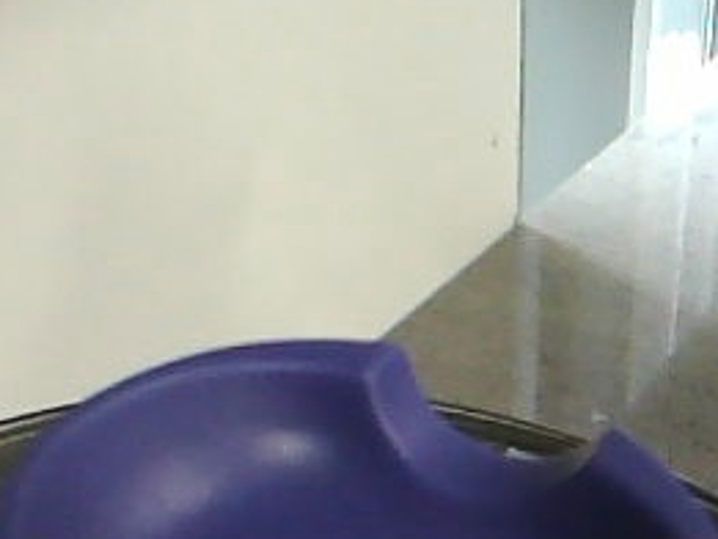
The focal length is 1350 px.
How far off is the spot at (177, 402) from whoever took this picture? around 0.129 metres
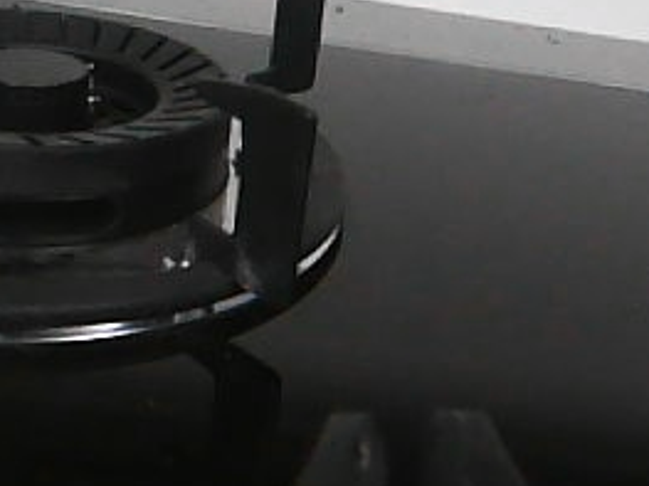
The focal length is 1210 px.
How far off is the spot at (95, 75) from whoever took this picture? around 0.354 metres
